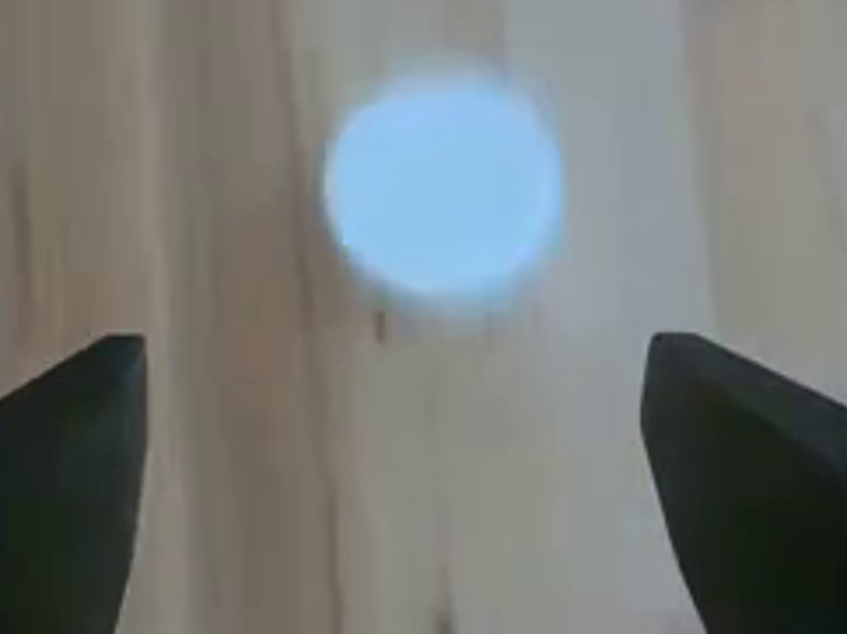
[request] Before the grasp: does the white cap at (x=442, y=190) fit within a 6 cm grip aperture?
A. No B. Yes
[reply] B.
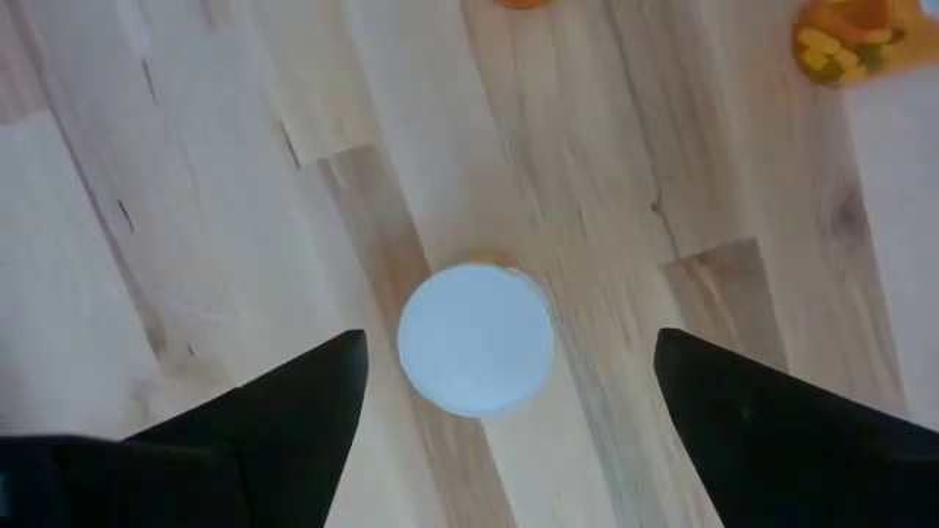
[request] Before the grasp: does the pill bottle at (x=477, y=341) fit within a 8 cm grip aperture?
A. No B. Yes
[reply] B.
